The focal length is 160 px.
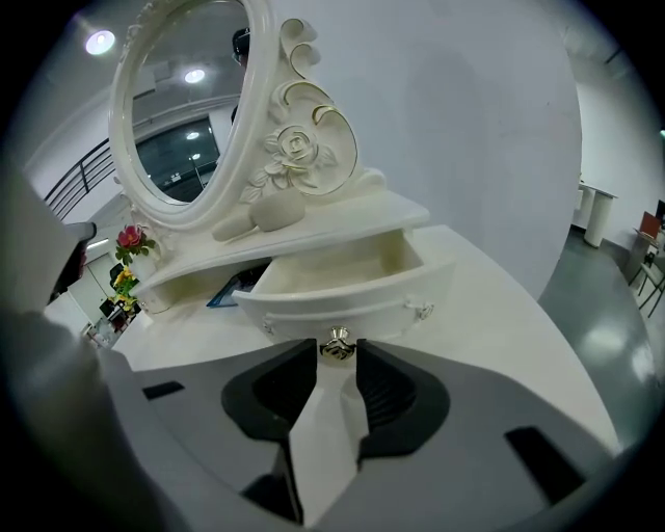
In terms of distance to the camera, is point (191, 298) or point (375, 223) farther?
point (191, 298)

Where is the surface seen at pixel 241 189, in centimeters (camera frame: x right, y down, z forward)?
(-16.4, -13.1, 23.6)

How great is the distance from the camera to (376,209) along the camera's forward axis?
16.1 cm

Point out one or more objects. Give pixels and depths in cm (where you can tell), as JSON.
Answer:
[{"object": "gold knob", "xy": [337, 348], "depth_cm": 9.8}, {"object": "drawer", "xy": [347, 281]}]

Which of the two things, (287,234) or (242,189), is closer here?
(287,234)

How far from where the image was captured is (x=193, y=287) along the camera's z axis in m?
0.315

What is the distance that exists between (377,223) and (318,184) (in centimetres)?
15.0

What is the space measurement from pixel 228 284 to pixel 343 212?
284mm

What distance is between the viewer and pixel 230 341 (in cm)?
18.0

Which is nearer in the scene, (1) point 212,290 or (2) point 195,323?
(2) point 195,323

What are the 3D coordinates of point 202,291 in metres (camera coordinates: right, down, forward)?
(-0.319, 0.065, 0.307)

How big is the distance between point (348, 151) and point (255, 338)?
0.285 meters

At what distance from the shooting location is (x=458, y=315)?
13.0 cm

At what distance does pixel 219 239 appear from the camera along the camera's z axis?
0.657 feet

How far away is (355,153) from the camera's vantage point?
0.199 metres

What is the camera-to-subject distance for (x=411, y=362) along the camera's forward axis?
6.4cm

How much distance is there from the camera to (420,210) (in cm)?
13.3

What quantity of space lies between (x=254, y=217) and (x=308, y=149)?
0.392 ft
